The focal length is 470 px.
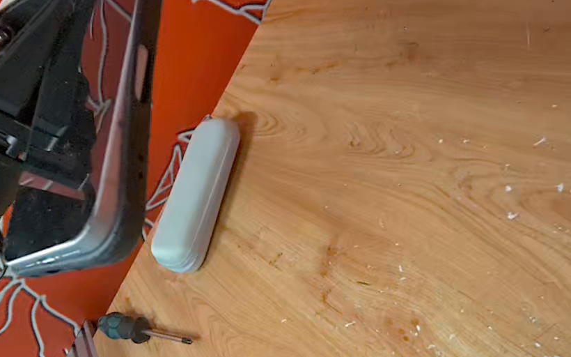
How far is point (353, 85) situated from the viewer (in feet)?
1.590

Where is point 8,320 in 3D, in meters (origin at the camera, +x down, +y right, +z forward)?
(0.202, -0.421, 0.631)

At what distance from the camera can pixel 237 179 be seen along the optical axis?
0.558 metres

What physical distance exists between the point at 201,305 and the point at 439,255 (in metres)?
0.261

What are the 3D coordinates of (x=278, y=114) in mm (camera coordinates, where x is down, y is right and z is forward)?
(-69, -15, 557)

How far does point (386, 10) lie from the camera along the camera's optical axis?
497 millimetres

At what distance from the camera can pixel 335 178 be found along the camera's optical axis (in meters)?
0.445

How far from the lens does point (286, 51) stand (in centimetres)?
59.9

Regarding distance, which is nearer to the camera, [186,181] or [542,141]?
[542,141]

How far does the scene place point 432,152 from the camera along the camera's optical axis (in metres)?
0.388

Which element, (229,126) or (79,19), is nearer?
(79,19)

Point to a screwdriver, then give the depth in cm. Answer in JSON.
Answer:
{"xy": [140, 329], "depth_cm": 53.8}

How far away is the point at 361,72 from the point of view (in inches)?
19.07

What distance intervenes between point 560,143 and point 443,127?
7.9cm

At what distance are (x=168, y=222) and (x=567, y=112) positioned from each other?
375 mm

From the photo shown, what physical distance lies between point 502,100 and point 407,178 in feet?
0.255

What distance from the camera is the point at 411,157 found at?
1.307 feet

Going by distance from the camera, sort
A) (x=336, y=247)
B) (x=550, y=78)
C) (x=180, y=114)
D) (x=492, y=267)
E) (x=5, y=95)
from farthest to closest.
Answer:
(x=180, y=114) > (x=336, y=247) > (x=550, y=78) > (x=492, y=267) > (x=5, y=95)

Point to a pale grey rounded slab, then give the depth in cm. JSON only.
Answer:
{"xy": [193, 192], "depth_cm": 53.5}
